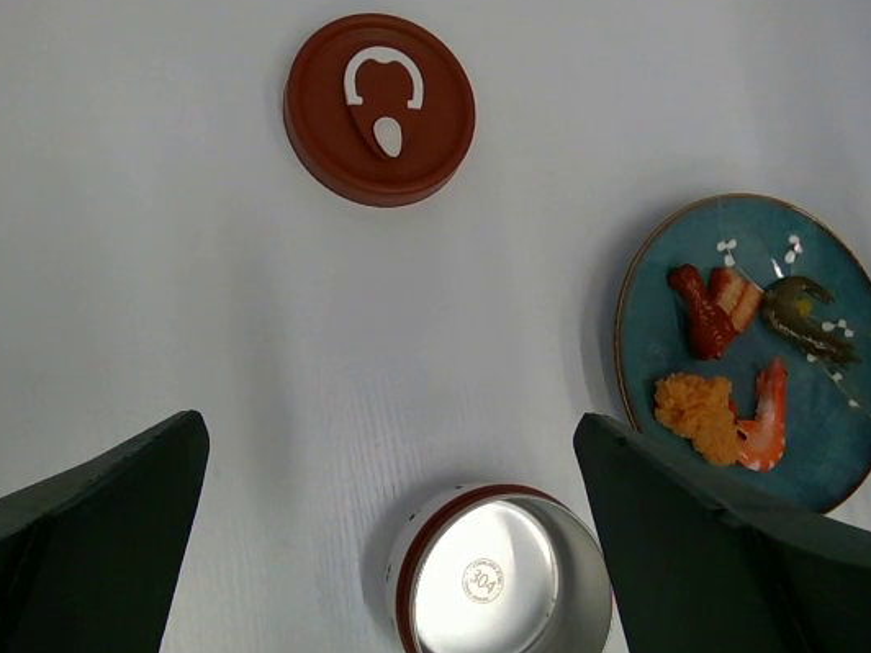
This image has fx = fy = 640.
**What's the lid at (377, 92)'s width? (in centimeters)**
roughly 11.4 centimeters

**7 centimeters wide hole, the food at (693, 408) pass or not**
yes

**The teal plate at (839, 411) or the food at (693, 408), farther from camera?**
the teal plate

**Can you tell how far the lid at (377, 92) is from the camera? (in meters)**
roughly 0.373 meters

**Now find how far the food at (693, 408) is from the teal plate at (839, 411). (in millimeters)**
roughly 139 millimeters

